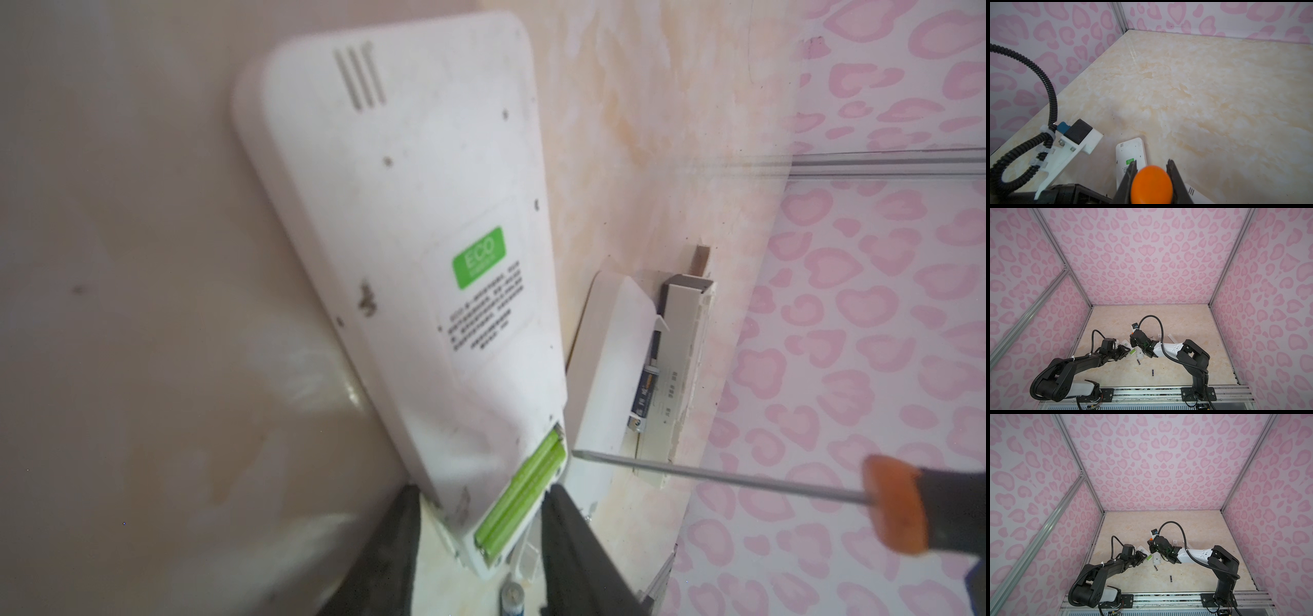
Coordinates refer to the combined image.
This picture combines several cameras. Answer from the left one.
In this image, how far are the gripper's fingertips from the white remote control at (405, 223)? 7.5 cm
